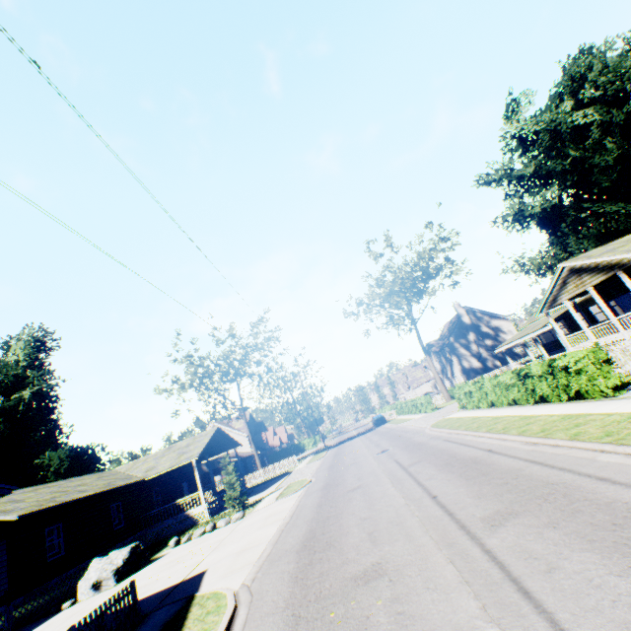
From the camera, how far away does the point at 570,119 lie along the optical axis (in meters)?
44.0

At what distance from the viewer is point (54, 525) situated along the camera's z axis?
17.6m

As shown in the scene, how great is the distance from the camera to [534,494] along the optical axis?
6461mm

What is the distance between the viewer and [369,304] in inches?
1914

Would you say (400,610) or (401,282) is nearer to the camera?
(400,610)

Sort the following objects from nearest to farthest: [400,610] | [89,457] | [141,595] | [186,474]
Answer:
[400,610] → [141,595] → [186,474] → [89,457]

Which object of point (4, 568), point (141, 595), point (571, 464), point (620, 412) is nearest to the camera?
point (571, 464)

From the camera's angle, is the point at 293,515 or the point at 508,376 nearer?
the point at 293,515

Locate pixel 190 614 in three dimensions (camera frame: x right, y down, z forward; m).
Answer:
(-2.92, 7.01, 7.39)

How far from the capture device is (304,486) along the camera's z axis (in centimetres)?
1978

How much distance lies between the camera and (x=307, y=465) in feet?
106

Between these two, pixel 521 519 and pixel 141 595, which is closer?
pixel 521 519

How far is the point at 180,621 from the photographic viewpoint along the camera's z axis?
7242 millimetres

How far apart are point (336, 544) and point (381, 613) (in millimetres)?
3694

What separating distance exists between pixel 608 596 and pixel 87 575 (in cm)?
2023

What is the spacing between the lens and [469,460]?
35.0ft

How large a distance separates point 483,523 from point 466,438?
358 inches

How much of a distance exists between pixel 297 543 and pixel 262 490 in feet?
67.0

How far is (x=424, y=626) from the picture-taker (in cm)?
415

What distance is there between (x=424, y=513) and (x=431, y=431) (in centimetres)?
1428

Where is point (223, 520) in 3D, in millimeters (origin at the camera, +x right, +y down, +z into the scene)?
(-5255, 11662, 17984)

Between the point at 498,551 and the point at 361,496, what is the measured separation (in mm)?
7532

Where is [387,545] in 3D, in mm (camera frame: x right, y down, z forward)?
(1585, 5037, 6902)
